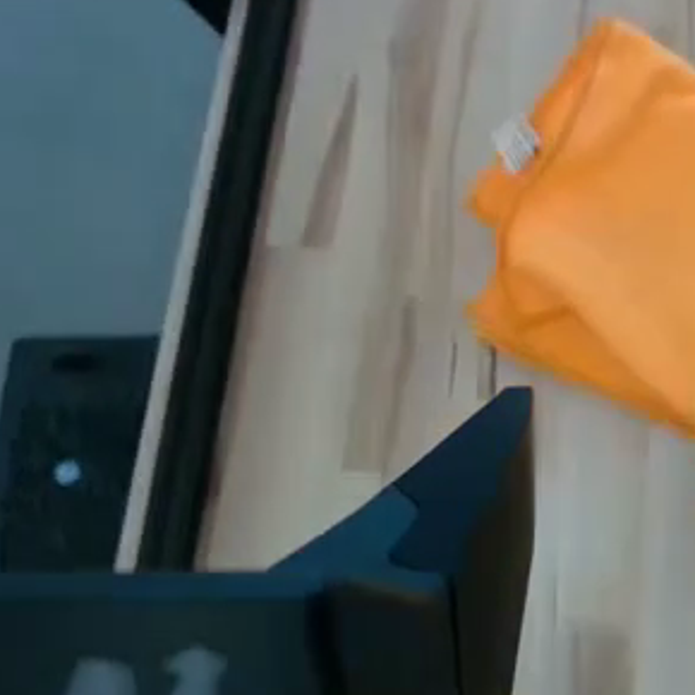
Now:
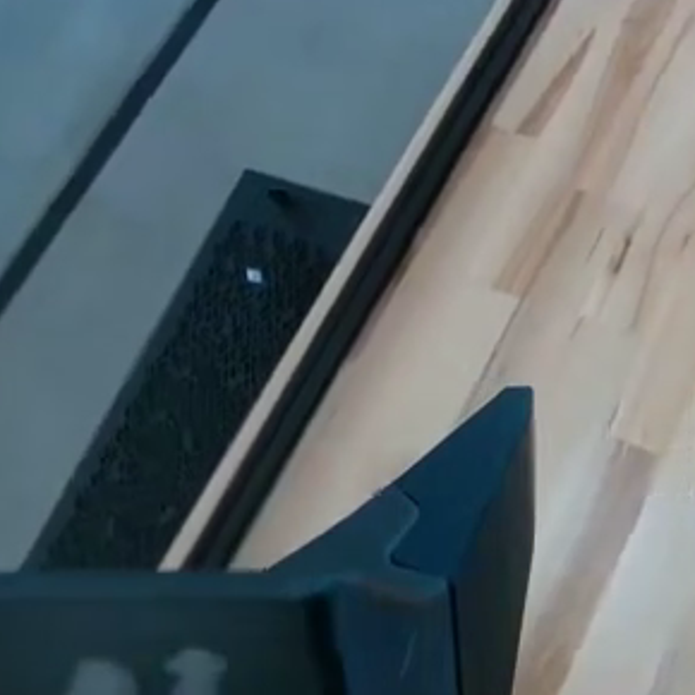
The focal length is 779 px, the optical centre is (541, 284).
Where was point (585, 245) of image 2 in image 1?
[441, 373]
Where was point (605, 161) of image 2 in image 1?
[428, 250]
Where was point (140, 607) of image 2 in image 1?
on the gripper
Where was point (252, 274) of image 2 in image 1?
[64, 471]
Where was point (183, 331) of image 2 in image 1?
[6, 567]
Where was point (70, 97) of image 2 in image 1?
out of view
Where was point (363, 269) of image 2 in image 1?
[161, 505]
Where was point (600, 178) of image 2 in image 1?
[429, 275]
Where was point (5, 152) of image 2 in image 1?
out of view
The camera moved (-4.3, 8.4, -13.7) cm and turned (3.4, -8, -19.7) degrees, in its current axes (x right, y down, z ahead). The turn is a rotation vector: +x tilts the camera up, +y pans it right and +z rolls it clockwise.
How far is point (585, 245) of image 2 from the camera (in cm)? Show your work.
Same point in image 1: (441, 373)
Lens distortion: small
With the camera's turn undone = (441, 373) rotated by (-3.4, 8, 19.7) degrees = (516, 398)
Shift in y = 398 - 245 = 153 px
Pixels from centre = 398 - 284 = 114 px
Depth = (focal length · move down - pixels from centre · move ahead) / shift = (779 · 8.4 - 114 · (-13.7)) / 153 = (6543.6 - (-1561.8)) / 153 = 8105.4 / 153 = 53.0 cm
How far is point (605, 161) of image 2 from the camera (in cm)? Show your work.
Same point in image 1: (428, 250)
Lens distortion: small
With the camera's turn undone = (428, 250) rotated by (-3.4, 8, 19.7) degrees = (546, 278)
Shift in y = 278 - 161 = 117 px
Pixels from centre = 278 - 284 = -6 px
Depth = (focal length · move down - pixels from centre · move ahead) / shift = (779 · 8.4 - (-6) · (-13.7)) / 117 = (6543.6 - 82.2) / 117 = 6461.4 / 117 = 55.2 cm
